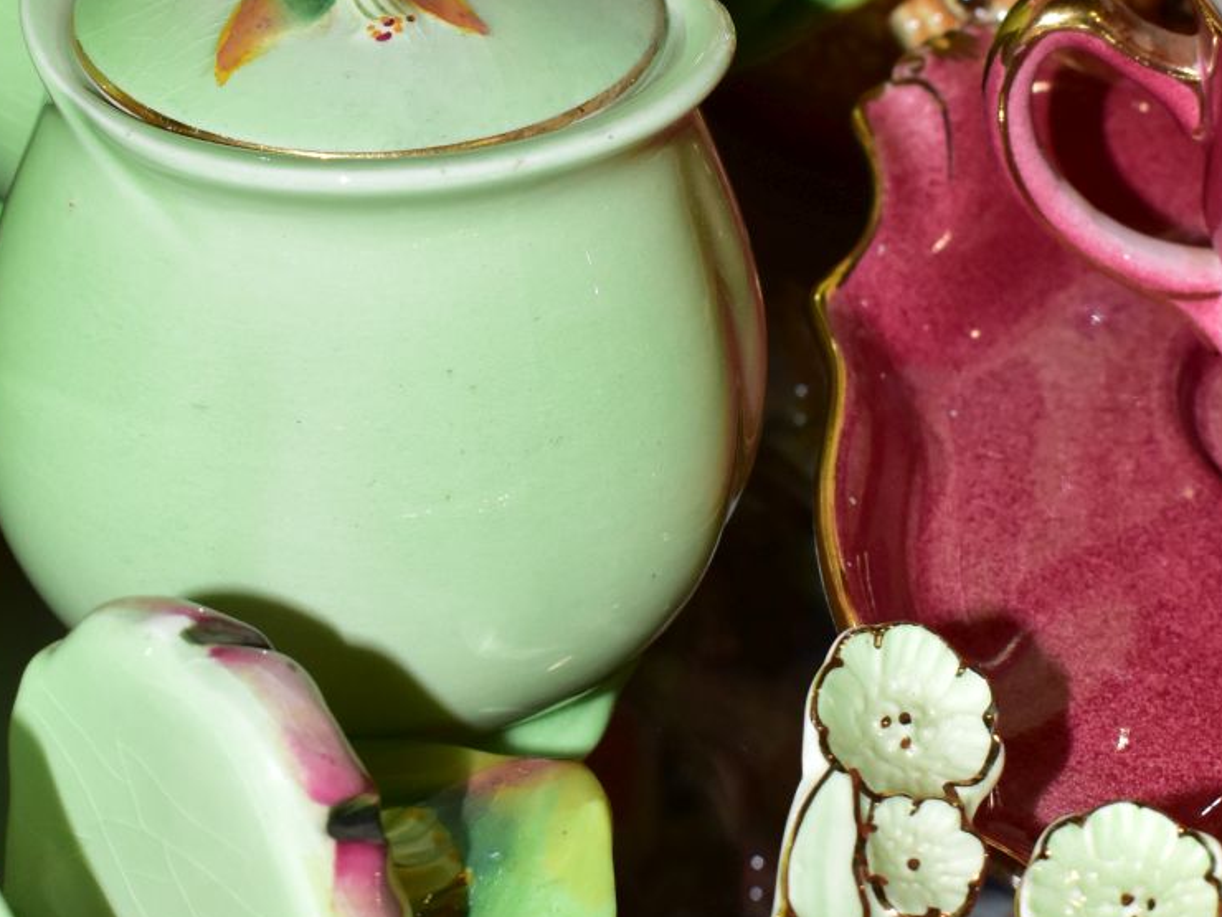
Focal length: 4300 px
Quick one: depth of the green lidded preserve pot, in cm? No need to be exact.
about 48 centimetres

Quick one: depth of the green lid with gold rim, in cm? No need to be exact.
about 48 centimetres

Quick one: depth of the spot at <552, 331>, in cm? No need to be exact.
about 48 centimetres

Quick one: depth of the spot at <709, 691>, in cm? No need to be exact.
about 56 centimetres

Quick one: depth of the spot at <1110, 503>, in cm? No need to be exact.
about 56 centimetres

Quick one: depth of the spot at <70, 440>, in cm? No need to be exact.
about 49 centimetres

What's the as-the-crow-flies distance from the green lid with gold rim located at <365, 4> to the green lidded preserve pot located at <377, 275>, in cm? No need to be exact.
about 3 centimetres

